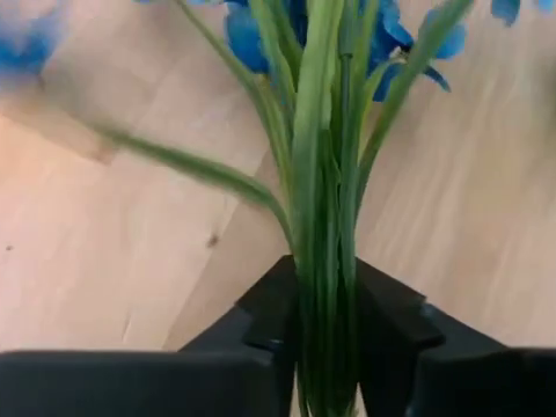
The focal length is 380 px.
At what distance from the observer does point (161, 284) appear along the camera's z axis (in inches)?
4.95

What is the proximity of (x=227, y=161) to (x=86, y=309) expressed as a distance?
0.068 m

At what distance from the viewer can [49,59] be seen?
13.9 centimetres

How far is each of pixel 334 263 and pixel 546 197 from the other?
0.337 ft

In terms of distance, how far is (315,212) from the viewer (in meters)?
0.096

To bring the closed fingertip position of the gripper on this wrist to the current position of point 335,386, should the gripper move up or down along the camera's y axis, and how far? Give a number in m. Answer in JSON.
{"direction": "down", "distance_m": 0.023}

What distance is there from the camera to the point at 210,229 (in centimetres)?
13.0

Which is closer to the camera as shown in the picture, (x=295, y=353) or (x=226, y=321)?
(x=226, y=321)

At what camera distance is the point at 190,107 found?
0.139 metres

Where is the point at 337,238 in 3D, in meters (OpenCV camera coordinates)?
(0.015, 0.008, 0.095)

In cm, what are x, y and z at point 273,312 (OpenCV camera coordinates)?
(-0.1, 2.0, 7.1)

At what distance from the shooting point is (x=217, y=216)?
132 millimetres

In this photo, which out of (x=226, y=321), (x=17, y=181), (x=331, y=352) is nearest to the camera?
(x=226, y=321)

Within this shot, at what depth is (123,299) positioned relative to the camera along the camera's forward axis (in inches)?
4.88

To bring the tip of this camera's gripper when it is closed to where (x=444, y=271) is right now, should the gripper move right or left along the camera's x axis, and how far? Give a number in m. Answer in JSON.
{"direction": "right", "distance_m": 0.048}

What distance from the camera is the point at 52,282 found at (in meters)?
0.124

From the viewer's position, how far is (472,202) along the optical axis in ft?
0.455

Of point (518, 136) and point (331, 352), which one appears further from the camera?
point (518, 136)

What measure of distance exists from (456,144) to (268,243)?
8.2 centimetres

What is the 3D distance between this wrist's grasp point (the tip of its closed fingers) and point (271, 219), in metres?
0.031

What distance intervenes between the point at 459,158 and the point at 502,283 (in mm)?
48

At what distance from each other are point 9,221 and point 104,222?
0.031 meters

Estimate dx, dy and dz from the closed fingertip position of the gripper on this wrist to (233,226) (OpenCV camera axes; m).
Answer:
(-0.027, -0.014, 0.022)

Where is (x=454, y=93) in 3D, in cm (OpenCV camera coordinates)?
(7.0, -4.6, 14.7)

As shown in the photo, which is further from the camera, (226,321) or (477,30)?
(477,30)

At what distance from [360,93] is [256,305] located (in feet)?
0.220

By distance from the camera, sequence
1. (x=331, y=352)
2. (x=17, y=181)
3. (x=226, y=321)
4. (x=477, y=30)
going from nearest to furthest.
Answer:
(x=226, y=321)
(x=331, y=352)
(x=17, y=181)
(x=477, y=30)
